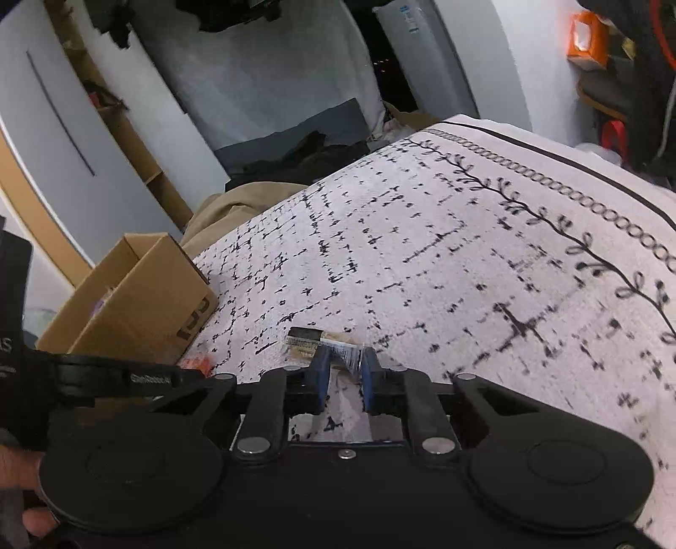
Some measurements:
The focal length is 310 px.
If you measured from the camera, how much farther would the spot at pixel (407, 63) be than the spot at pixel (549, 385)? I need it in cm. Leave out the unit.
105.1

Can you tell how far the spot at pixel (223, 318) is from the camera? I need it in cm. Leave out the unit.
28.8

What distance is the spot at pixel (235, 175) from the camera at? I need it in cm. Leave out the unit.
164.2

